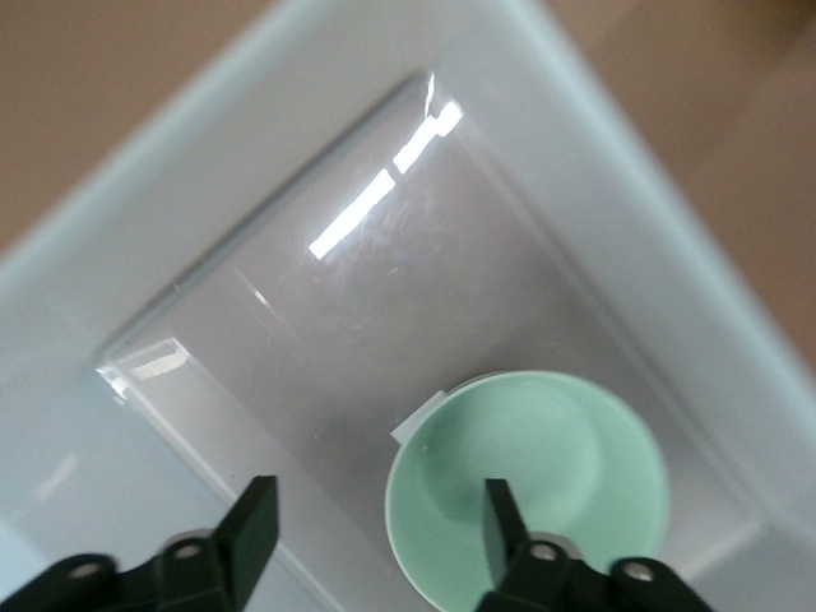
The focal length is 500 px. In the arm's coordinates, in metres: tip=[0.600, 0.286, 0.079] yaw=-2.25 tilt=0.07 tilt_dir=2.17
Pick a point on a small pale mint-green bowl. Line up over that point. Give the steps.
Small pale mint-green bowl: pixel (529, 473)
Spot straight below the gripper: (395, 406)
Error right in the image: about 0.069 m
Error up in the image: about -0.038 m
Image right, in the arm's axes = (cos(yaw), sin(yaw)) = (cos(-2.25), sin(-2.25)) = (-0.628, -0.778)
Image up, in the arm's axes = (-sin(yaw), cos(yaw)) = (0.778, -0.628)
Move = error right * image right + error up * image up = 0.069 * (-0.628, -0.778) + (-0.038) * (0.778, -0.628) = (-0.073, -0.030) m
Goal = tip + move = (0.600, 0.286) + (-0.073, -0.030) = (0.527, 0.256) m
Distance to move = sqrt((-0.073)^2 + (-0.030)^2) = 0.079 m
Already lined up (within 0.02 m)? 0.079 >= 0.02, so no
